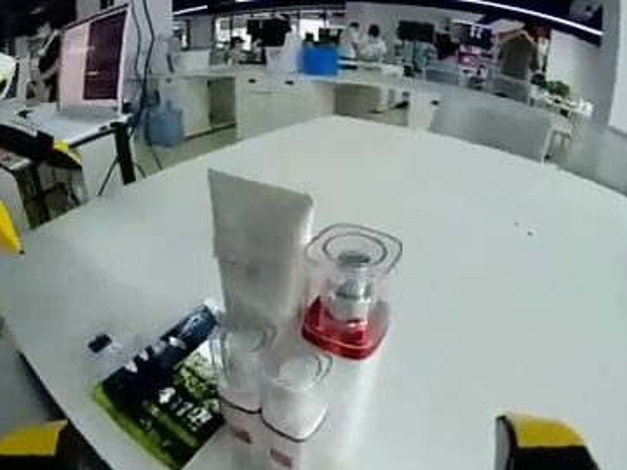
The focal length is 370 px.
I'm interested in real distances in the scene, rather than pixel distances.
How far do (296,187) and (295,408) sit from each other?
1.705 feet

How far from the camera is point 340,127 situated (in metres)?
1.075

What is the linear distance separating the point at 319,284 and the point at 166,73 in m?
3.940

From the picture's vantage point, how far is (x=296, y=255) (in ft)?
0.522

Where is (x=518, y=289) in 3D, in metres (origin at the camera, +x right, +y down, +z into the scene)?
(0.253, 0.062, 0.398)

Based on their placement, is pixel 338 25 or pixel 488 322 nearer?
pixel 488 322

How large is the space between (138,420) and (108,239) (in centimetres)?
32.2

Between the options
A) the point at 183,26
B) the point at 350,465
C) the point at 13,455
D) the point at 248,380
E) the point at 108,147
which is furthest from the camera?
the point at 183,26

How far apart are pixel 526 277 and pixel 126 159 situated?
34.36 inches

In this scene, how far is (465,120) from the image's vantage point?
1.174 meters

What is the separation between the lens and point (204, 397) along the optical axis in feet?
0.850

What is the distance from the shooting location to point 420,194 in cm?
64.2

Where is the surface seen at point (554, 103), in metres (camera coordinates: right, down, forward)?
(3.012, -1.683, 3.640)

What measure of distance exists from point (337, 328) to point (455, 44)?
5102mm

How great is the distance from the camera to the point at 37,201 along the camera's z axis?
4.985ft

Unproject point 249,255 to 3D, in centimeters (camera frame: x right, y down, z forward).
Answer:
(-3.0, 0.9, 17.0)

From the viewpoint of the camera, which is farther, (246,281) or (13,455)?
(246,281)

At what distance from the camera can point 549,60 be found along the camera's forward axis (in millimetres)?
3962

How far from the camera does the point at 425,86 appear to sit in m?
2.584

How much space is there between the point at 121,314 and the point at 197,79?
3.618 metres

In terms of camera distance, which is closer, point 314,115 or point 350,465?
point 350,465

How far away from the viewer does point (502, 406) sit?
254 millimetres

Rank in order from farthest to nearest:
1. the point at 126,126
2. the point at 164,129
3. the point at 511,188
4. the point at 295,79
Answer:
the point at 164,129 → the point at 295,79 → the point at 511,188 → the point at 126,126
